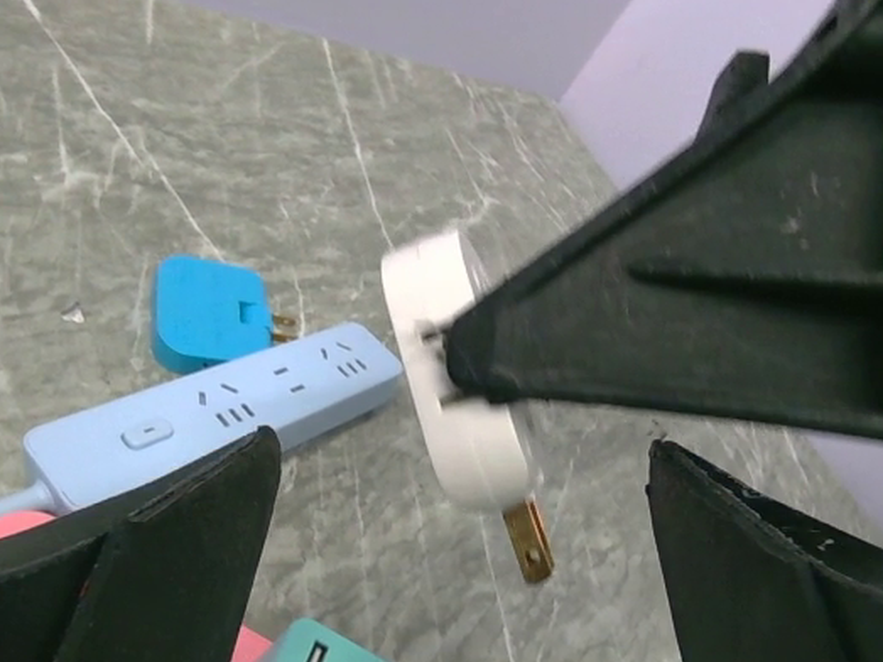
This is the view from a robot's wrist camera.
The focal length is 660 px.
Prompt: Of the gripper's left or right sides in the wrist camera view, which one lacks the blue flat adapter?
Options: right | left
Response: right

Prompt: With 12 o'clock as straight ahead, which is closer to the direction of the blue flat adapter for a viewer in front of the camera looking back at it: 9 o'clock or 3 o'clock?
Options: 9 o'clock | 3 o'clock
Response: 3 o'clock

